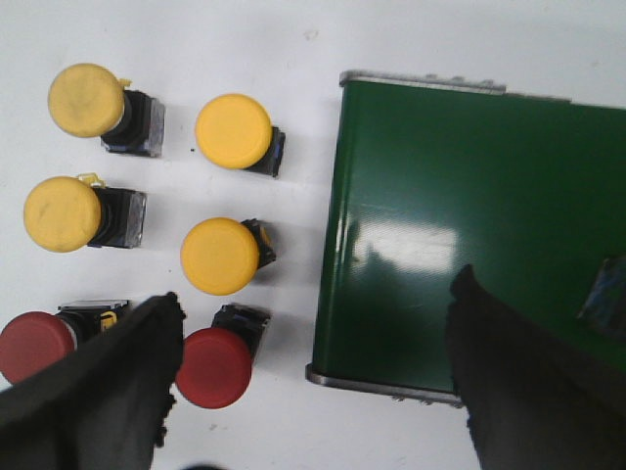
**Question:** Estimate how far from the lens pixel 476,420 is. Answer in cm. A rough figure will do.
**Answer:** Approximately 10 centimeters.

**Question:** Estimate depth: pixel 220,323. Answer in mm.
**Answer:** Its depth is about 269 millimeters.

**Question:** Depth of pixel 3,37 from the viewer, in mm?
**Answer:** Close to 323 millimeters.

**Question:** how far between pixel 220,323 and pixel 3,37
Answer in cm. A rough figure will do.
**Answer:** I'd say 24 centimeters.

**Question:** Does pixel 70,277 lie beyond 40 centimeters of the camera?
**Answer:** Nope

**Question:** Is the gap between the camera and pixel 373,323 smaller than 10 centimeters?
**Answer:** Nope

